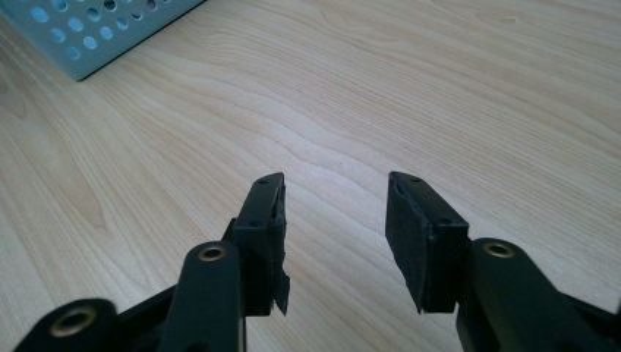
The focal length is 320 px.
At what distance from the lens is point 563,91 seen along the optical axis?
7.75 inches

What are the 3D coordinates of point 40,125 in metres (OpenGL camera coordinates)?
(-0.206, 0.038, -0.241)

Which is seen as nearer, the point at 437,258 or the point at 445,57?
the point at 437,258

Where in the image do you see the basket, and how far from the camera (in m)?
(94,28), 0.252 m

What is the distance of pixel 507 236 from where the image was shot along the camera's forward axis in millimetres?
153

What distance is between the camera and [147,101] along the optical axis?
240 millimetres

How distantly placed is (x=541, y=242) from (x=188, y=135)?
21.2 cm

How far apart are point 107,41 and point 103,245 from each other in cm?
18.1

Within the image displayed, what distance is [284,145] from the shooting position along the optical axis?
0.659 feet

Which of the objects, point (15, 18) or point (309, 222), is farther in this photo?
point (15, 18)

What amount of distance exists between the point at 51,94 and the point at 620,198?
389 mm

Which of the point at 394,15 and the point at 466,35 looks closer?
the point at 466,35

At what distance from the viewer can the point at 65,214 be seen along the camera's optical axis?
193 millimetres

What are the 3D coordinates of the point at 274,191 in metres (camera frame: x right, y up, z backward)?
(-0.010, -0.004, -0.089)

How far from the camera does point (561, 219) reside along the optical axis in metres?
0.15

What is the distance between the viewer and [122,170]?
0.21m

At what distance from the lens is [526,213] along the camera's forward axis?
0.16 m

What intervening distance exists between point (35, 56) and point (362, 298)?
35.8cm
